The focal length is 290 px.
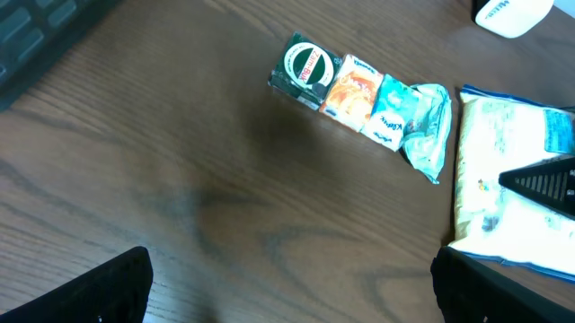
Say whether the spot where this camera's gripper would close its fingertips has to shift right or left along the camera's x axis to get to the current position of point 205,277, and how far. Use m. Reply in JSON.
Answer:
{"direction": "left", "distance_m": 0.072}

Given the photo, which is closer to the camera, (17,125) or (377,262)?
(17,125)

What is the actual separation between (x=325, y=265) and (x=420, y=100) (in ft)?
0.682

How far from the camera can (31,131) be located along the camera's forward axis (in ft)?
0.790

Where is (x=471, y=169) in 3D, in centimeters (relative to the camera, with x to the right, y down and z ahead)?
(22.0, 0.8, 35.0)

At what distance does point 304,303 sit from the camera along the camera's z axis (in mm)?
271

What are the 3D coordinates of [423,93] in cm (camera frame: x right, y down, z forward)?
(15.3, -7.8, 33.0)

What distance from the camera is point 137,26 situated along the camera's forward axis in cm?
28.8

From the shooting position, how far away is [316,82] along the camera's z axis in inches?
11.94

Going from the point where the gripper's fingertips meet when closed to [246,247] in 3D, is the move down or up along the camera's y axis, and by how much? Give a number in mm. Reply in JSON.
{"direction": "down", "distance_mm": 45}

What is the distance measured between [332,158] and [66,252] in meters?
0.252

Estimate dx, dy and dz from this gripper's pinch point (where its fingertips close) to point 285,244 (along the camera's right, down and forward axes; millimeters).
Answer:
(-3, 45, 184)

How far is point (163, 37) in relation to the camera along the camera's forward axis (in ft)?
0.963

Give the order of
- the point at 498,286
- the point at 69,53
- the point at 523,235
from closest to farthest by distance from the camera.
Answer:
the point at 498,286, the point at 69,53, the point at 523,235

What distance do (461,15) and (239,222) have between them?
0.447 metres

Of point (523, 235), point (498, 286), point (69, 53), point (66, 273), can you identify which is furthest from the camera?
point (523, 235)

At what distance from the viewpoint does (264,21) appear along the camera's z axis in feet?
1.092

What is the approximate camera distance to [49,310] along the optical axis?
61 mm

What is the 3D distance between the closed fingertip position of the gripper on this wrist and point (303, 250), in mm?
195

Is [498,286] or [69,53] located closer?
[498,286]

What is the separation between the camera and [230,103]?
297 mm

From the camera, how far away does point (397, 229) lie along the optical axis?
0.318 metres

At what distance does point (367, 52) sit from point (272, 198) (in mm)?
224

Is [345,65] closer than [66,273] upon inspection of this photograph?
No

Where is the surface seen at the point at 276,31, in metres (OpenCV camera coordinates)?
(-0.015, -0.150, 0.334)

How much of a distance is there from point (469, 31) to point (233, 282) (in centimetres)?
47.5

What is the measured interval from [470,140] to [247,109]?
273 millimetres
